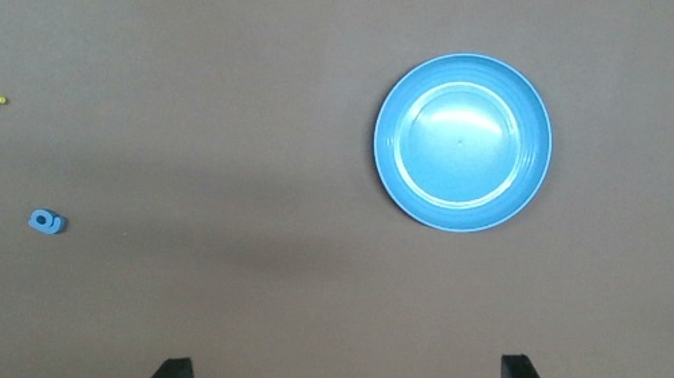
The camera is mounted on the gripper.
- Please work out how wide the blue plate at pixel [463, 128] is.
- Somewhere near 19.7 centimeters.
